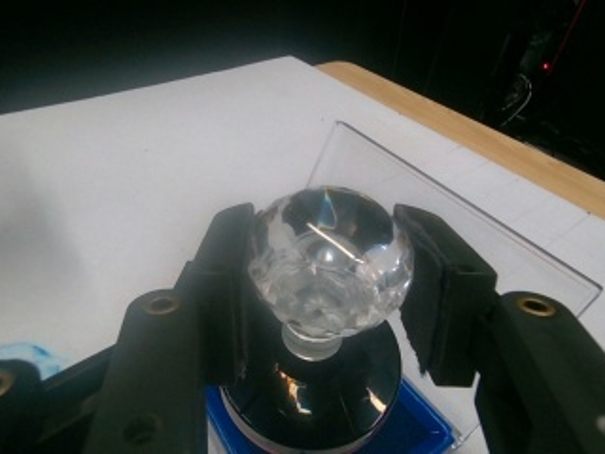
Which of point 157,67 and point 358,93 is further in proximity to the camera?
point 157,67

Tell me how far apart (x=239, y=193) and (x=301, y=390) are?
0.237 metres

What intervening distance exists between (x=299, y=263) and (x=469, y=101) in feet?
5.142

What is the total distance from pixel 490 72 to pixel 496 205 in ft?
4.228

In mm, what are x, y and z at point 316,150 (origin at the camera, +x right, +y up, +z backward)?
(12, 69, -371)

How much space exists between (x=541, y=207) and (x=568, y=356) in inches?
12.38

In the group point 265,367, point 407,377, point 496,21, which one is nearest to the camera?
point 265,367

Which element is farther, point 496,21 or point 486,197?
point 496,21

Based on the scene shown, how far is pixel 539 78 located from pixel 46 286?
193.0 centimetres

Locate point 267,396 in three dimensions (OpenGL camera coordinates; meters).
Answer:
(-0.008, -0.037, -0.090)

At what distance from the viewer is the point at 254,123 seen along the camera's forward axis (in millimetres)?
401

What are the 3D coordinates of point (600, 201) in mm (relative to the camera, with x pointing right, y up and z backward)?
(265, 23, -371)

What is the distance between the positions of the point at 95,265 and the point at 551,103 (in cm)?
194.6

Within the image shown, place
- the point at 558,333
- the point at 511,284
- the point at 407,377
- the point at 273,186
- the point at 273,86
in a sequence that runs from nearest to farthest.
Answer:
the point at 558,333
the point at 511,284
the point at 407,377
the point at 273,186
the point at 273,86

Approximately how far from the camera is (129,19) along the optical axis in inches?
35.28

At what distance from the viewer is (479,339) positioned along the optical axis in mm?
73

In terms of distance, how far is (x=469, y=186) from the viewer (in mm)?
348

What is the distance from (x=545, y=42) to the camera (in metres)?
1.619

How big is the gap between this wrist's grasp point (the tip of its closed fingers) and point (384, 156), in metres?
0.103

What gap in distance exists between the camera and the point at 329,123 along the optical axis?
0.413 m

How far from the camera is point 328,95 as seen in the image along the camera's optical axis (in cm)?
46.5

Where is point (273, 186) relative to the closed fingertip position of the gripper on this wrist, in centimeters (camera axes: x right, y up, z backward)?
(-2.9, 3.9, -21.2)

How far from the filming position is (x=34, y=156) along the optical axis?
0.333 meters

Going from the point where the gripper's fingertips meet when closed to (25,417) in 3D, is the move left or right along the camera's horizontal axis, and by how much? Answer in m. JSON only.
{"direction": "left", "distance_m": 0.041}

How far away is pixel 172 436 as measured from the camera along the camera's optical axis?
0.045 meters

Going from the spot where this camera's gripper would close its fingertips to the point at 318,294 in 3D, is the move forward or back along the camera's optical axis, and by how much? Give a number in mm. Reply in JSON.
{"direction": "back", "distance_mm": 38}

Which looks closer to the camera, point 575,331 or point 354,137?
point 575,331
